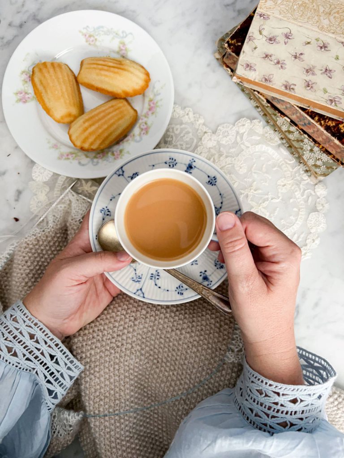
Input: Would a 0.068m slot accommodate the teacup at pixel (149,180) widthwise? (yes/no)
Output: No.
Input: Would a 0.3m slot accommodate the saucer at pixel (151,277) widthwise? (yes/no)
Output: Yes.
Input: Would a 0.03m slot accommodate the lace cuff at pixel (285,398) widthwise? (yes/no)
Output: No.
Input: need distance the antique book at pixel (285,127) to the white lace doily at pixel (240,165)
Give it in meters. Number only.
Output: 0.06
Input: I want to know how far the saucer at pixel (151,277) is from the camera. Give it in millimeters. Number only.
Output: 528
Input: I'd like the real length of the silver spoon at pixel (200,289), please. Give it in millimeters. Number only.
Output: 137
